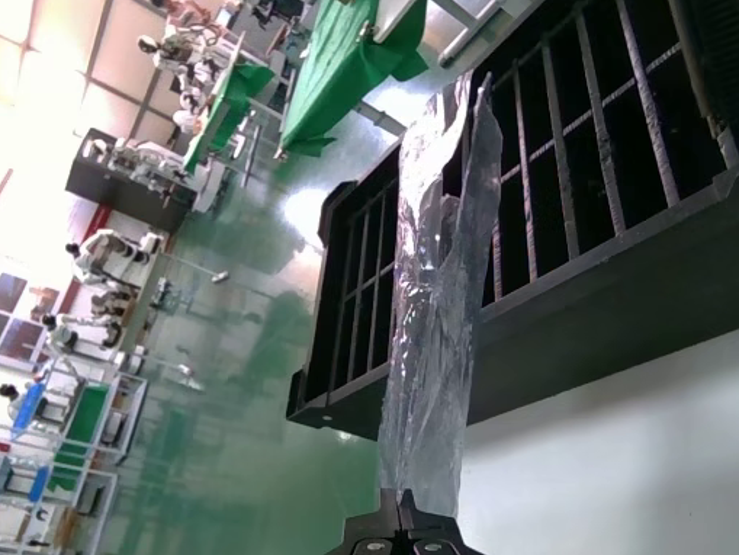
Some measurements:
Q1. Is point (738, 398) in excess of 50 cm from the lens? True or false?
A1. false

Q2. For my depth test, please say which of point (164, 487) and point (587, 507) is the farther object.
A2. point (164, 487)

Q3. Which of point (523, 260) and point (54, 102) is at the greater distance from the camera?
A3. point (54, 102)

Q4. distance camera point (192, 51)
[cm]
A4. 583 cm

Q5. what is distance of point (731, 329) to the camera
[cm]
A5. 42 cm

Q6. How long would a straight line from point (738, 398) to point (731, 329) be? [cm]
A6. 5 cm

